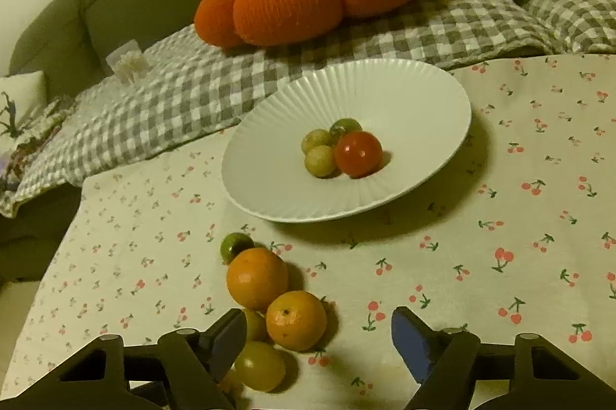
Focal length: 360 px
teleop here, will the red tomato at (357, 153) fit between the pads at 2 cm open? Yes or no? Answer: No
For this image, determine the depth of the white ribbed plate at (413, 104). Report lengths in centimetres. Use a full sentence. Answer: The white ribbed plate at (413, 104) sits 28.7 cm from the camera.
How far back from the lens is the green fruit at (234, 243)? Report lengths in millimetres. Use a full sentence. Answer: In this image, the depth of the green fruit at (234, 243) is roughly 246 mm.
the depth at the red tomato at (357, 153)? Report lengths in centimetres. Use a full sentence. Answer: The distance between the lens and the red tomato at (357, 153) is 25.5 cm.
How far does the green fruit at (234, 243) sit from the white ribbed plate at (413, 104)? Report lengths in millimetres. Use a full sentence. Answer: Between the white ribbed plate at (413, 104) and the green fruit at (234, 243), the distance is 189 mm.
